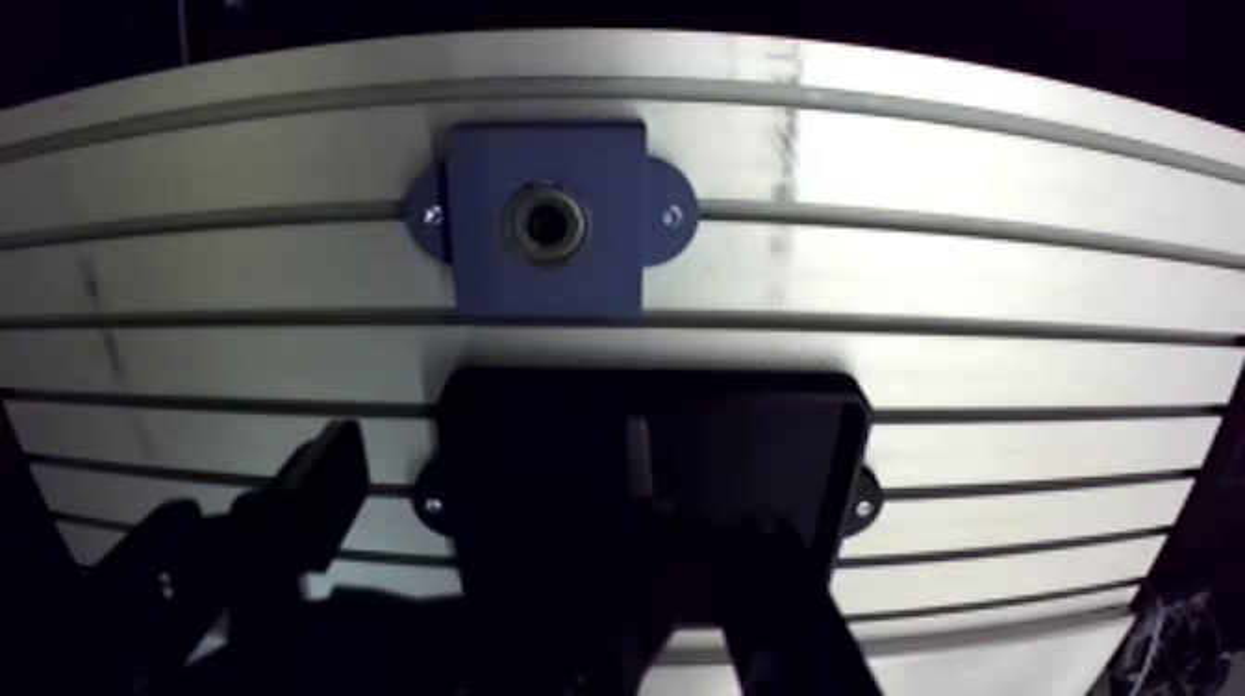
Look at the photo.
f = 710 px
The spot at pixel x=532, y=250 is 2.6 cm above the table.
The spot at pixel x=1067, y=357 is 0.0 cm above the table.
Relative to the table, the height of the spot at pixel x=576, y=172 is 2.4 cm.
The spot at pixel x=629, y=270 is 2.6 cm above the table.
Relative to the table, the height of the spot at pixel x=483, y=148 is 2.4 cm.
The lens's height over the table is 28.4 cm.
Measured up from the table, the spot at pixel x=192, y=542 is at 19.6 cm.
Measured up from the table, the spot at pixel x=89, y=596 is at 21.9 cm.
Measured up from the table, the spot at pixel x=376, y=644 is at 22.5 cm.
